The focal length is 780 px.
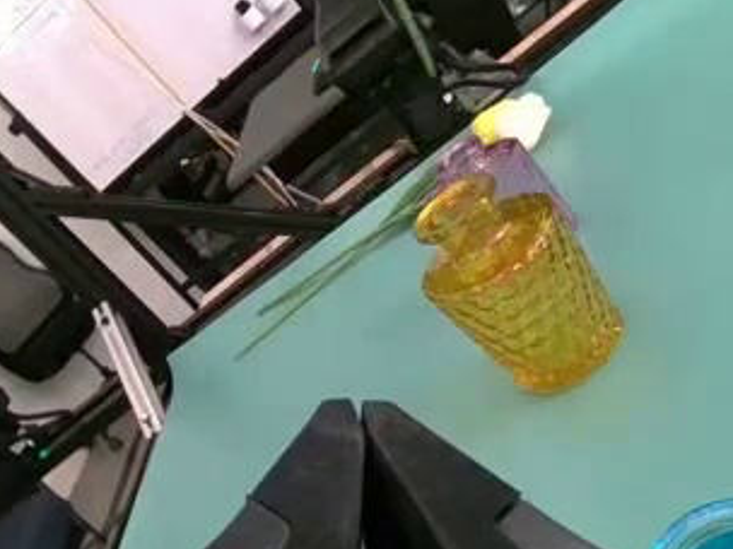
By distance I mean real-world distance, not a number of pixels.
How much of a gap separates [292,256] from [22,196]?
0.888 ft

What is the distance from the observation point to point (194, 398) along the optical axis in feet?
2.224

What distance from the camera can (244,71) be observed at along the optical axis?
11.579 ft

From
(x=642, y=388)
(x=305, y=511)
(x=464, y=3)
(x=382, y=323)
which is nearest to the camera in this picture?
(x=305, y=511)

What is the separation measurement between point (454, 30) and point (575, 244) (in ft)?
2.508

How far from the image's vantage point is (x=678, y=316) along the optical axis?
361 mm

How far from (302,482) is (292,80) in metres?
1.425

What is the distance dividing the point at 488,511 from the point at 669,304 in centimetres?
32.4

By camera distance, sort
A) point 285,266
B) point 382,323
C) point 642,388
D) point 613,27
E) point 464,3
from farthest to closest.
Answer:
point 464,3 > point 285,266 > point 613,27 > point 382,323 > point 642,388

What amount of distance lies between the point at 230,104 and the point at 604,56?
10.211 ft

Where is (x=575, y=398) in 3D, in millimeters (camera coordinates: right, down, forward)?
(93, 56, 363)

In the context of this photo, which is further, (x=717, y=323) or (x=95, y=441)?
(x=95, y=441)

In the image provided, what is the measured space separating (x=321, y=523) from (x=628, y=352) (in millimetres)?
320

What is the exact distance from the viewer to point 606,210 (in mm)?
468

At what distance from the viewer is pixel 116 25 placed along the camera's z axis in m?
3.331

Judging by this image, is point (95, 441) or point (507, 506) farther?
point (95, 441)

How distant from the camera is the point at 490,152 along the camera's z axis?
46.9cm

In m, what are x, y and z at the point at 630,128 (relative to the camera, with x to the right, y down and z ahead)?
(0.169, -0.094, 0.526)

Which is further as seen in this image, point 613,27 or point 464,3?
point 464,3

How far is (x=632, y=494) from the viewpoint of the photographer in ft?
0.985

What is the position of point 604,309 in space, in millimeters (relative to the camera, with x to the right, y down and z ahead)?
(107, 16, 367)

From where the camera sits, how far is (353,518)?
0.071 metres

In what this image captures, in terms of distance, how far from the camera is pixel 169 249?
3941mm
